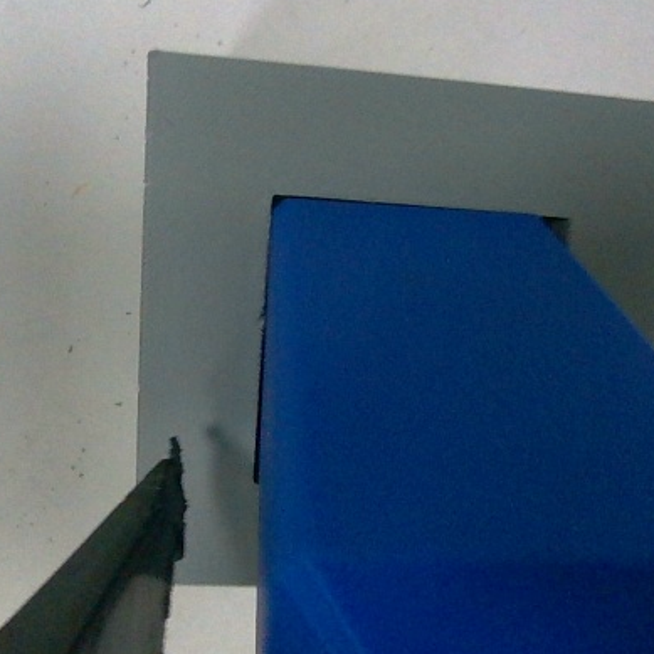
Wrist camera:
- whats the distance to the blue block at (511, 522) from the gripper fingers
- About 5 cm
